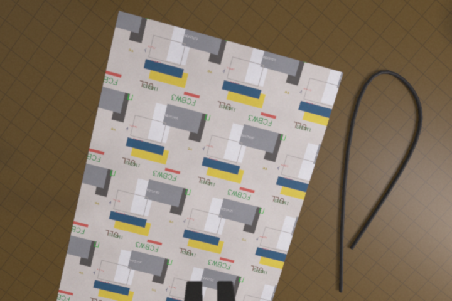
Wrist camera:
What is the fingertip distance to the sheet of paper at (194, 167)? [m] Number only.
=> 0.125
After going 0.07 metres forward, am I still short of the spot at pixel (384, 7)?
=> Yes.
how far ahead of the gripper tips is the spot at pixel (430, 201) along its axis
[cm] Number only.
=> 11.5
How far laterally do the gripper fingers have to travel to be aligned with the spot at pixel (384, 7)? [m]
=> 0.156 right
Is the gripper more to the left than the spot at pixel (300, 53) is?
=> Yes.
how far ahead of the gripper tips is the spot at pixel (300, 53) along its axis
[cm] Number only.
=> 11.8
